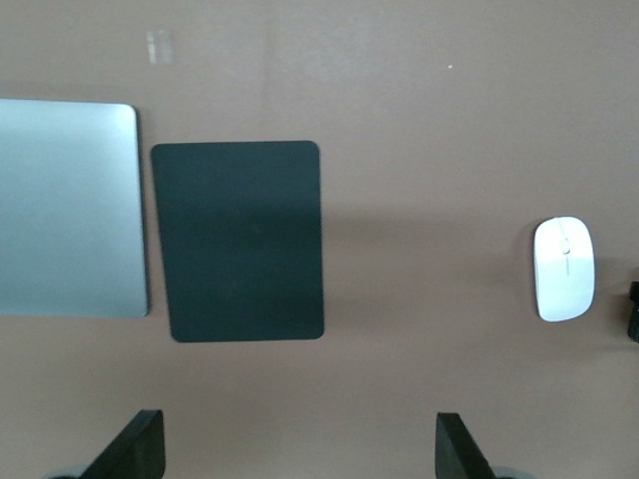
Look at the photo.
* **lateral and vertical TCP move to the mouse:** 25 centimetres right, 1 centimetre up
